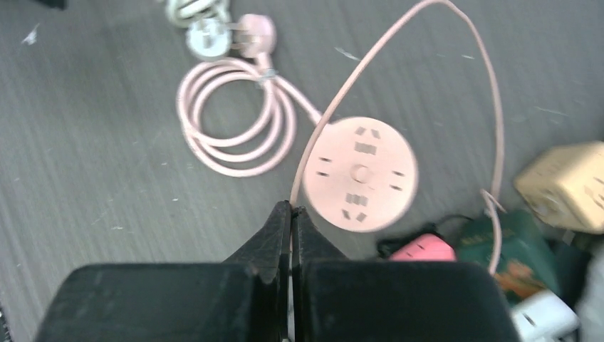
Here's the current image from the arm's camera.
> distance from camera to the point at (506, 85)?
31.2 cm.
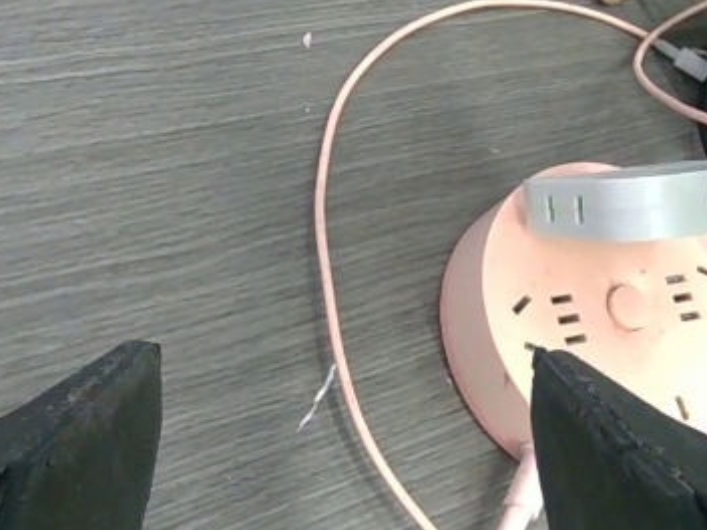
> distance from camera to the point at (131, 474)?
12.9 cm.
